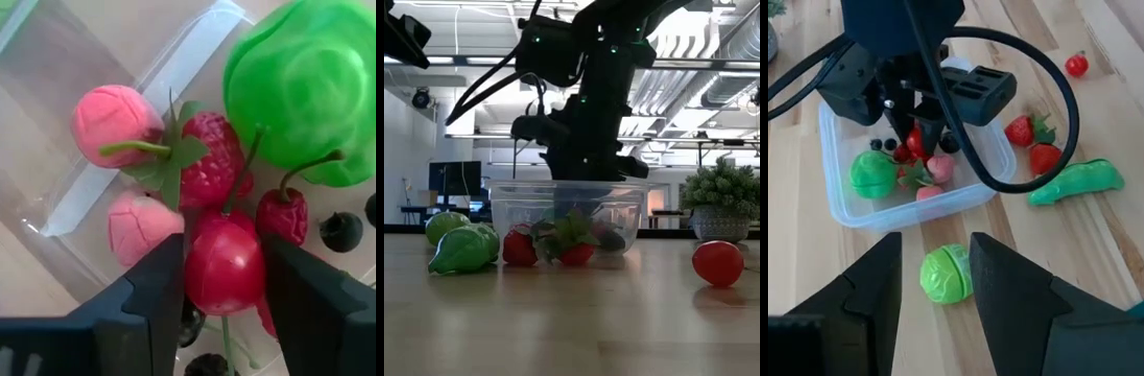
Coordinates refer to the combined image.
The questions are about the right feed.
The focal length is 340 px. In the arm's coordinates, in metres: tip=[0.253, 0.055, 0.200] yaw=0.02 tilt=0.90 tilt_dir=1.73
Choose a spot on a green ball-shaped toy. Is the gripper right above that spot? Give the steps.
Green ball-shaped toy: pixel (942, 274)
Going straight down, the gripper lands at: (970, 341)
Offset right in the picture ≈ -0.017 m
Offset up in the picture ≈ 0.049 m
Picture right, in the arm's axes = (cos(yaw), sin(yaw)) = (cos(0.02), sin(0.02)) = (1.000, 0.020)
Picture up, in the arm's axes = (-sin(yaw), cos(yaw)) = (-0.020, 1.000)
Move = offset right · picture right + offset up · picture up = -0.017 · (1.000, 0.020) + 0.049 · (-0.020, 1.000) = (-0.018, 0.049) m
Target = tip + move = (0.253, 0.055) + (-0.018, 0.049) = (0.235, 0.104) m
Length of the move = √((-0.018)² + 0.049²) = 0.052 m
Lined up (within 0.02 m)? 0.052 ≥ 0.02, so no
